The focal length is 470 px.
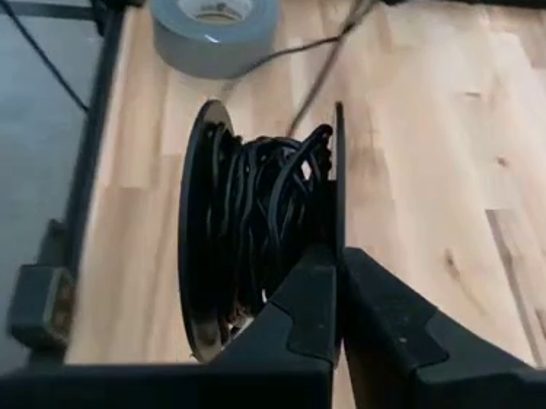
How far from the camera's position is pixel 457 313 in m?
0.39

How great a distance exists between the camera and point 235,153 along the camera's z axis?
127 mm

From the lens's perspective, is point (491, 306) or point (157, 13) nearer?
point (491, 306)

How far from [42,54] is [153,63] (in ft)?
3.88

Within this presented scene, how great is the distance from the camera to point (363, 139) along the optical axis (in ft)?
1.57

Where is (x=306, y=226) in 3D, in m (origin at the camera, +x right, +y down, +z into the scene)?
(0.009, 0.005, 0.120)

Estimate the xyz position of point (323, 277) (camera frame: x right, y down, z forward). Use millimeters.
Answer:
(9, 13, 86)

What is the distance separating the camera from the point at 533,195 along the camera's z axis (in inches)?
18.27

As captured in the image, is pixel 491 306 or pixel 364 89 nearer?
pixel 491 306

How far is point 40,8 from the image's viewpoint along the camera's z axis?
1625 millimetres

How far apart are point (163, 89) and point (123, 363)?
268 millimetres

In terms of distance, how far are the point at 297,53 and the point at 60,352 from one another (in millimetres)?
382

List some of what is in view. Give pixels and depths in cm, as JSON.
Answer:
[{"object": "small black disc", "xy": [255, 224], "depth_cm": 12.2}, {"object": "wide grey tape roll", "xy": [213, 9], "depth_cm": 50.8}]

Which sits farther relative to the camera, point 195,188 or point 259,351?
point 195,188

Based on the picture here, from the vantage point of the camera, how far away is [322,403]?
3.6 cm

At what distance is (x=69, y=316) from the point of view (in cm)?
34.7

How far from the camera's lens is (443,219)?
1.441 ft

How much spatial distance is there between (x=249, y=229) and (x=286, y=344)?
0.06 m
